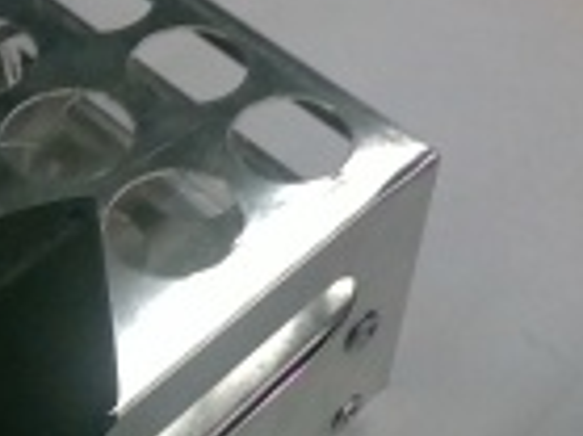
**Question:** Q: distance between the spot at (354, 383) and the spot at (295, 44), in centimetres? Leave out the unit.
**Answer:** 12.1

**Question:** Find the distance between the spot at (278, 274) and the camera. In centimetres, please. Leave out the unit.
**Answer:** 12.7

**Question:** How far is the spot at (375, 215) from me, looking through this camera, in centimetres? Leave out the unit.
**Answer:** 13.8

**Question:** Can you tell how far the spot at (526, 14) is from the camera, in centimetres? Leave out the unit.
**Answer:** 28.0

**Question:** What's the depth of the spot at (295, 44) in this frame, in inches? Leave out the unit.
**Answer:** 10.5

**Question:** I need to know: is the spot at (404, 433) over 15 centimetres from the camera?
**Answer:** yes

